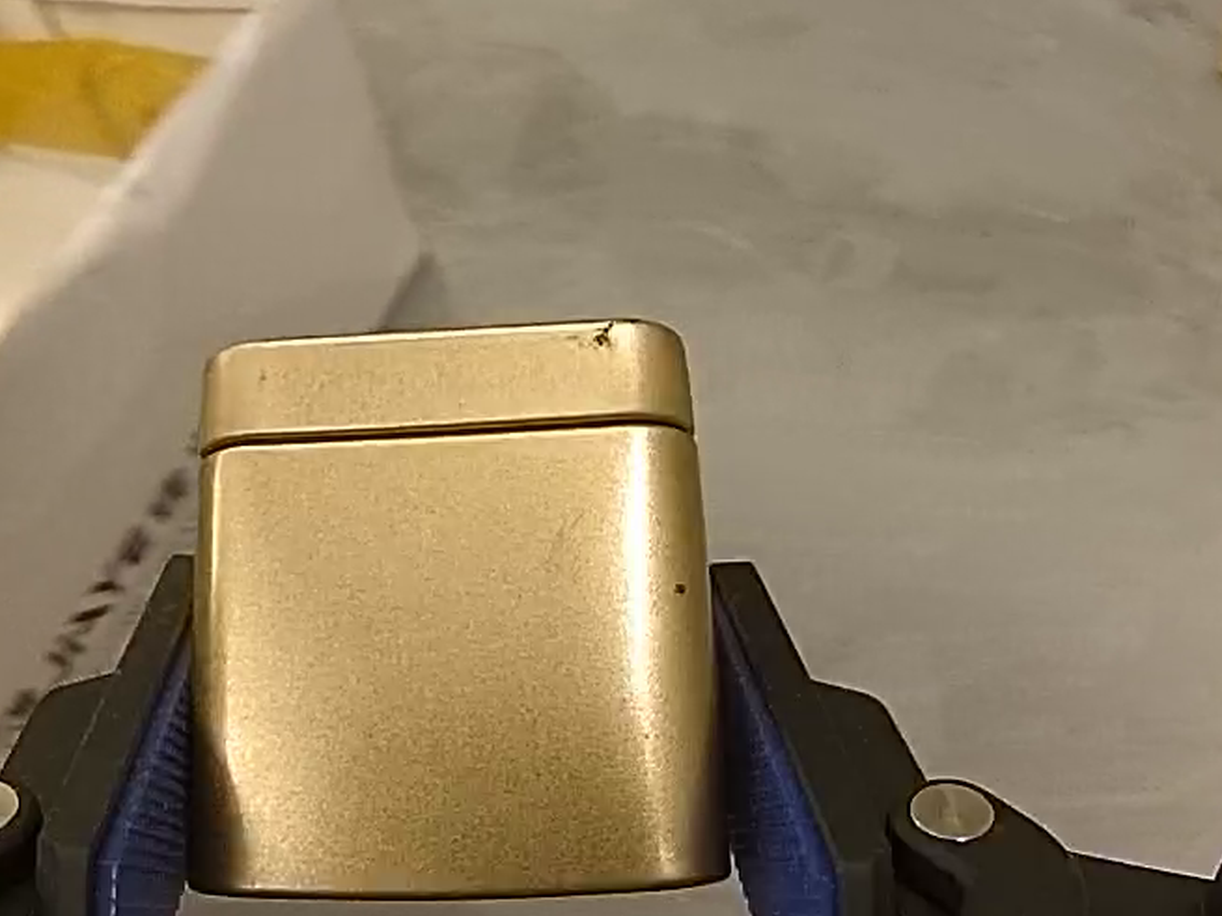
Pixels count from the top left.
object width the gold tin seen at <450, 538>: 4.5 centimetres.
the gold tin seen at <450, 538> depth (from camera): 9.7 centimetres.
